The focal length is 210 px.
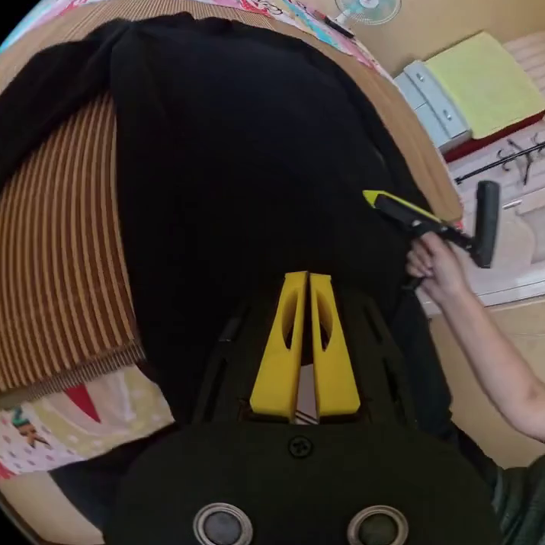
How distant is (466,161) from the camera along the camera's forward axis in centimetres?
148.3

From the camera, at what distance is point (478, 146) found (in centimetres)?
126.9

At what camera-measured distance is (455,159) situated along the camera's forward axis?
1.58 m

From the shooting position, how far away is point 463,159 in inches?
59.33

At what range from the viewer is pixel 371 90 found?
555mm

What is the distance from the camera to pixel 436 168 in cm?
65.5

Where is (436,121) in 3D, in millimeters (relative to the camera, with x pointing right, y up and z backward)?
(1397, 1407, -1273)

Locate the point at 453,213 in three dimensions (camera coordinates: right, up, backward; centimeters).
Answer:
(71.1, 25.1, -63.7)

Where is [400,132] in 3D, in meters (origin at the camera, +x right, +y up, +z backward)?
(0.411, 0.487, -0.552)

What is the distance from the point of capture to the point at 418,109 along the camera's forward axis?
1.35 meters

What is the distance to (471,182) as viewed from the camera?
1.51 m

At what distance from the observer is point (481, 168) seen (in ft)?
4.33

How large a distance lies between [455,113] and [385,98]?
55.85 inches
